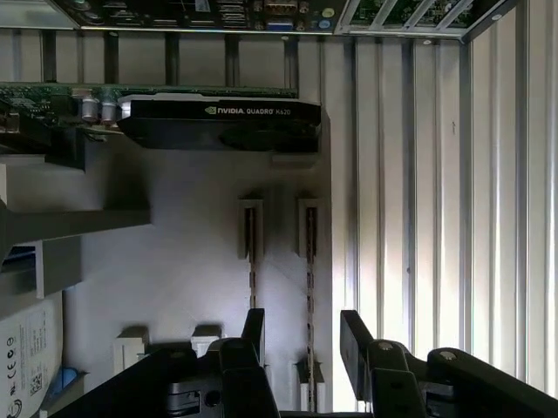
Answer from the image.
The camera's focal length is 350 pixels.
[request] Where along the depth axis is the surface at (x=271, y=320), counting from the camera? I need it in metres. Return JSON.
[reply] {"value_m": 0.222}
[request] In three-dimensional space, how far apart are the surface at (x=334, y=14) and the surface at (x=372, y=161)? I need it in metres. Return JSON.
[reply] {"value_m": 0.091}
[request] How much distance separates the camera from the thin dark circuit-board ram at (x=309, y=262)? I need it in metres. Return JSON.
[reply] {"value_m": 0.220}
